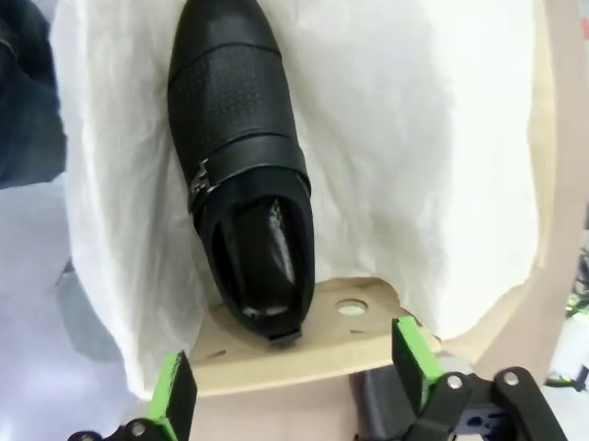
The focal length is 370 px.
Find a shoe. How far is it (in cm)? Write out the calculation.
Pixel: (231, 115)
Endpoints: (184, 173), (299, 148)
Apparent size = sqrt((299 - 184)**2 + (173 - 148)**2) = 118 px
True size ~ 7.8 cm
Depth = focal length * true size / apparent size = 370 * 7.8 / 118 = 24.5 cm
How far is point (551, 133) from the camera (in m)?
0.301
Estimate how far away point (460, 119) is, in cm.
19.9
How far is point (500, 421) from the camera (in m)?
0.077
